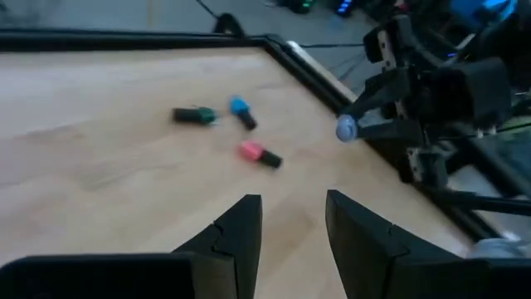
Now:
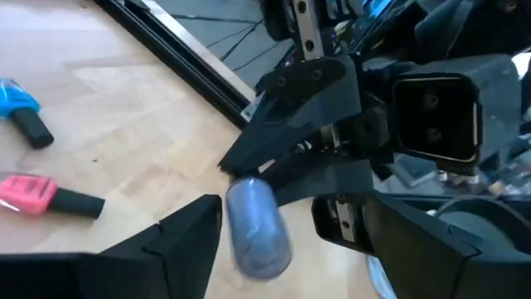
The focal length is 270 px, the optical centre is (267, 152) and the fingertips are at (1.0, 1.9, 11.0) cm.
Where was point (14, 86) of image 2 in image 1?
[239, 98]
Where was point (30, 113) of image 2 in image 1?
[246, 111]
